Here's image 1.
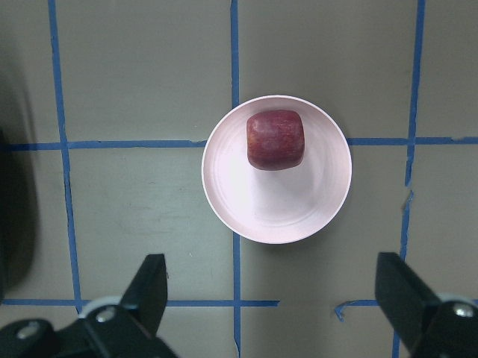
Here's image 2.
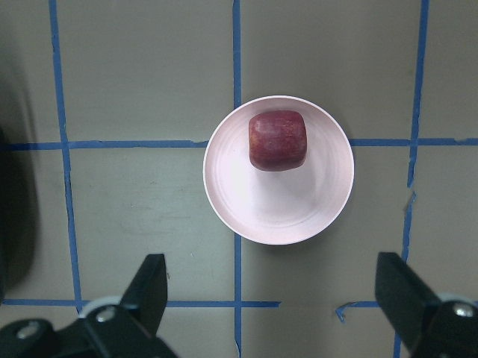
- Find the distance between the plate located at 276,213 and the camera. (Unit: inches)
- around 19.1 inches
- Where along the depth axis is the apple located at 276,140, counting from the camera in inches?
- around 15.5 inches
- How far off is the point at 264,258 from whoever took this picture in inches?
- around 19.8 inches
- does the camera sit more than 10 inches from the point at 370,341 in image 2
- yes
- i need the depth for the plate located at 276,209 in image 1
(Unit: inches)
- around 19.2 inches
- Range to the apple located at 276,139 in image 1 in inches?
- around 15.6 inches
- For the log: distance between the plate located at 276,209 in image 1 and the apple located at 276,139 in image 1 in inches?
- around 5.0 inches
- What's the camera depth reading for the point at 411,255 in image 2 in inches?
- around 19.6 inches
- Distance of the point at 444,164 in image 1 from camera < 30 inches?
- yes
